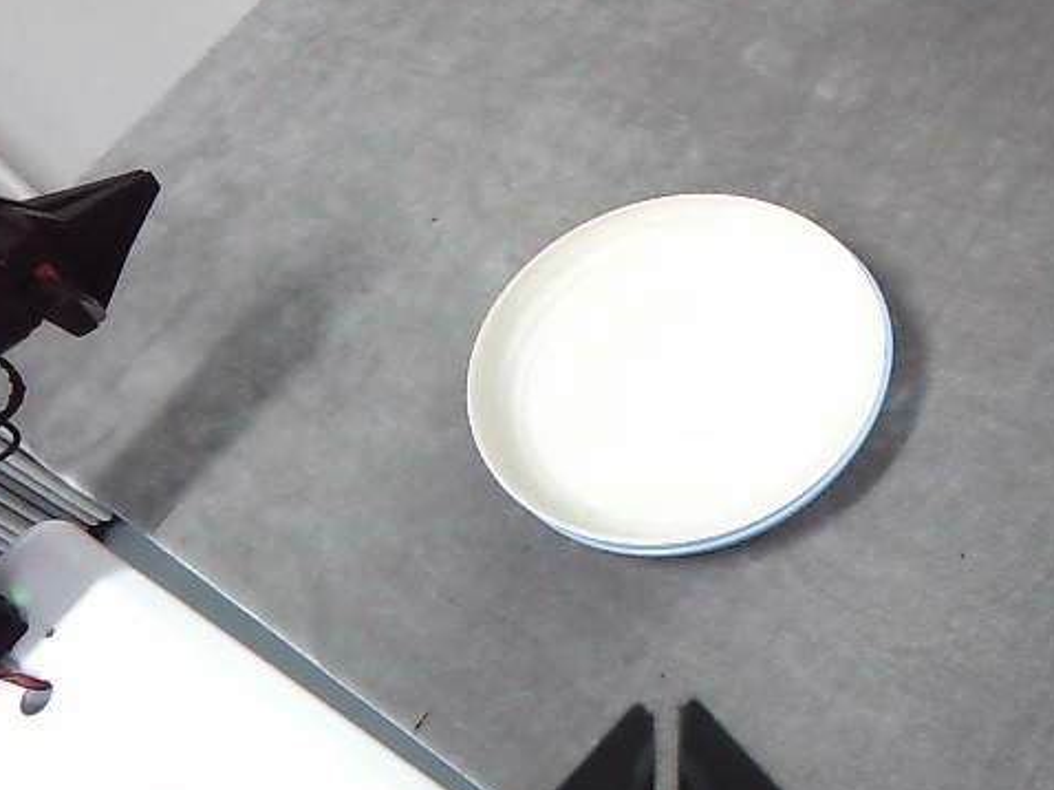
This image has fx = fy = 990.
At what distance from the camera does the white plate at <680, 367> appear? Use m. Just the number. 0.496
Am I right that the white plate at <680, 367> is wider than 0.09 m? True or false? true
